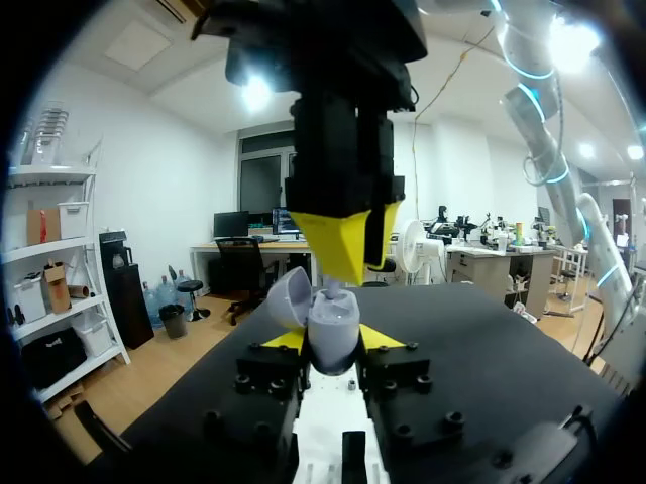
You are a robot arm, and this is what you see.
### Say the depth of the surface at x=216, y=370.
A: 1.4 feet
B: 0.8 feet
B: 0.8 feet

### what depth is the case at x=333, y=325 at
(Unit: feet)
0.3 feet.

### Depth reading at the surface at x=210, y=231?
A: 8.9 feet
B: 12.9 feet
A: 8.9 feet

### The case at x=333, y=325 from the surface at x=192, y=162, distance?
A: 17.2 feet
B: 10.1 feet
B: 10.1 feet

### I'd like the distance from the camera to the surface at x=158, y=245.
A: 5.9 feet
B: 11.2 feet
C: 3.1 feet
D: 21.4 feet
A: 5.9 feet

